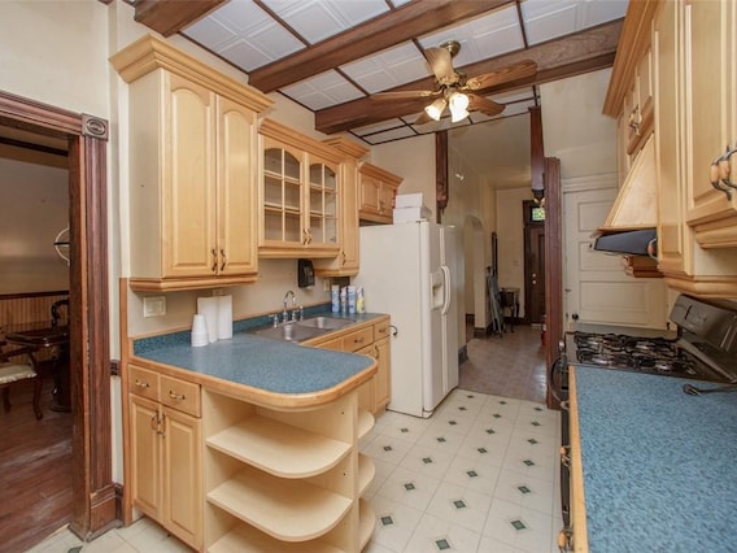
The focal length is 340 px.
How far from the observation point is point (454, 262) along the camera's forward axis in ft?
12.3

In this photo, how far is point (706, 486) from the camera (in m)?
0.79

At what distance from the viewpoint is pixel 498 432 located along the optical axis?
9.27 feet

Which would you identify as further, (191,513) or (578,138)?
(578,138)

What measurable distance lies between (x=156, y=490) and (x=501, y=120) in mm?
4256

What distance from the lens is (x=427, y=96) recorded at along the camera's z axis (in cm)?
245

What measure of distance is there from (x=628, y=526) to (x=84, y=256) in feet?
7.62

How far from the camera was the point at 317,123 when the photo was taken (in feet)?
11.3

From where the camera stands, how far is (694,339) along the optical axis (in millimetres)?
1753

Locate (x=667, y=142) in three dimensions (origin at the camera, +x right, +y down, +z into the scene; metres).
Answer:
(1.01, -0.45, 1.18)

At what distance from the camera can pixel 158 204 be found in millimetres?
1723

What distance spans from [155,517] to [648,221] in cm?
267

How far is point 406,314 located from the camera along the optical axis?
3.14 meters

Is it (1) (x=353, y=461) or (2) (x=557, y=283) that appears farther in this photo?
(2) (x=557, y=283)

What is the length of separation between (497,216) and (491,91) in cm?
525

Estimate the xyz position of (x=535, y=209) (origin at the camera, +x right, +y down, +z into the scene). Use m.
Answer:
(3.51, -1.41, 7.31)

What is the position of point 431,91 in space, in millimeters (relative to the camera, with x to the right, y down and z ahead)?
(430, -1268, 2373)

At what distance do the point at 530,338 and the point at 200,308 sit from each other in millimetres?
5681

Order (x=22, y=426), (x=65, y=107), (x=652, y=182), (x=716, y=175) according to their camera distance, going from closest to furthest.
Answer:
(x=716, y=175) < (x=652, y=182) < (x=65, y=107) < (x=22, y=426)

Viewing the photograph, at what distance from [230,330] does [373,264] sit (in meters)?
1.46

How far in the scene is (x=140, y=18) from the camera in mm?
1905

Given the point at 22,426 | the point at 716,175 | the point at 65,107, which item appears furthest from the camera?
the point at 22,426

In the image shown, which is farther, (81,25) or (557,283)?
(557,283)
